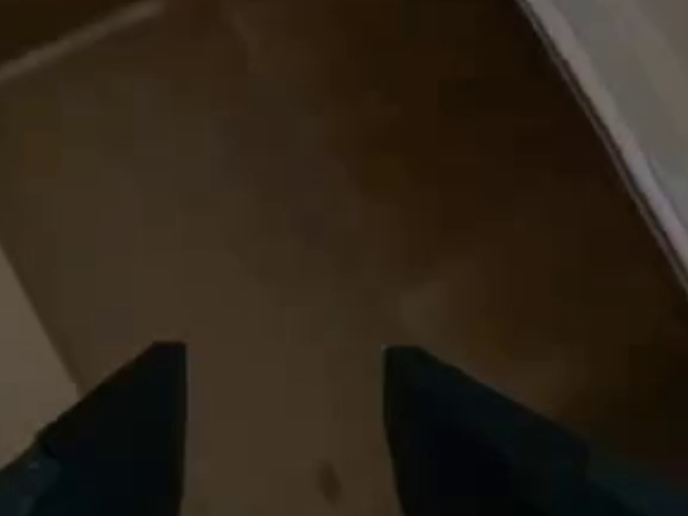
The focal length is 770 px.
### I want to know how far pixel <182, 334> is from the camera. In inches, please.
14.4 inches

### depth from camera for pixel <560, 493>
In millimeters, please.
69 millimeters

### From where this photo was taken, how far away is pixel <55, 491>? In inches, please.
2.4 inches

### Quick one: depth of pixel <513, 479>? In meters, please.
0.072 meters

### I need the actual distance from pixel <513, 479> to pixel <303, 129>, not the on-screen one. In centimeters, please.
34.5 centimeters

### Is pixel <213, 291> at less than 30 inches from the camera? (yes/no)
yes

